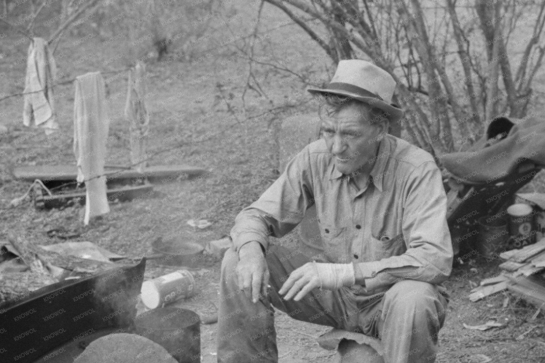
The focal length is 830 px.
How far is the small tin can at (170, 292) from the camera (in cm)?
563.3
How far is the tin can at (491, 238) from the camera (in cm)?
596.5
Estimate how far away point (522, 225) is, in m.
5.90
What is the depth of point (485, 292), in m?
5.62
